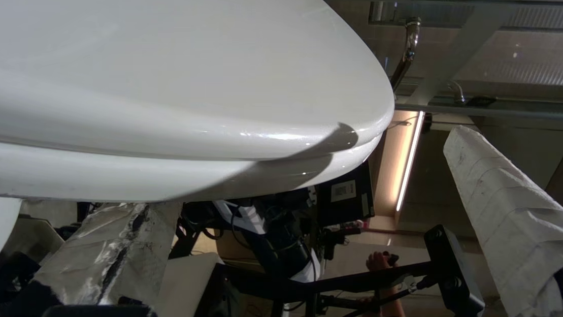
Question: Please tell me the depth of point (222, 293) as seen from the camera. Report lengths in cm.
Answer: It's roughly 41.4 cm from the lens.

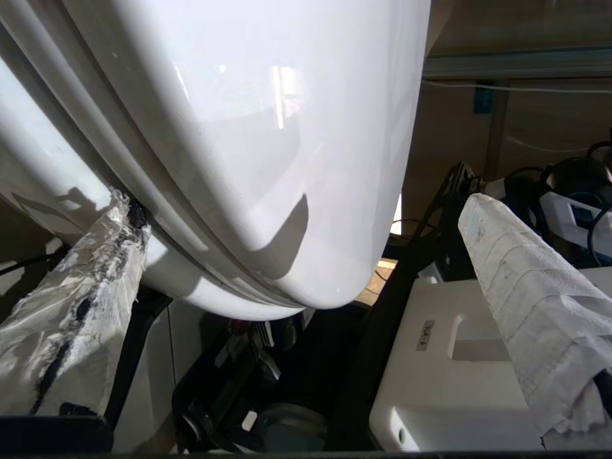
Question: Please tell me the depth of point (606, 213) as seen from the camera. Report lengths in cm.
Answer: It's roughly 55.3 cm from the lens.

